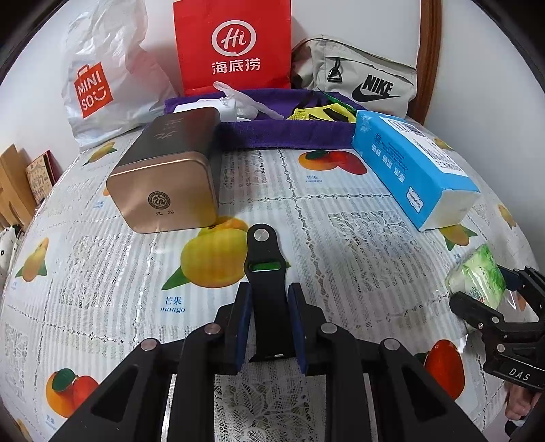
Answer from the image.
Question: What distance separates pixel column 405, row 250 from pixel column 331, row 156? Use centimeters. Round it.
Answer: 14

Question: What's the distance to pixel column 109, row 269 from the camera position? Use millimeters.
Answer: 133

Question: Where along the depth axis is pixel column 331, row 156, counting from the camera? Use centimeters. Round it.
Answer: 24

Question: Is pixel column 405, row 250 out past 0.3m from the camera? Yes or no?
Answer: no

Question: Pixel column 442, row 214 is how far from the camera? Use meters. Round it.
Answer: 0.14

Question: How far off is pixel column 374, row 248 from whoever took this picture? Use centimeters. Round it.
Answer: 15

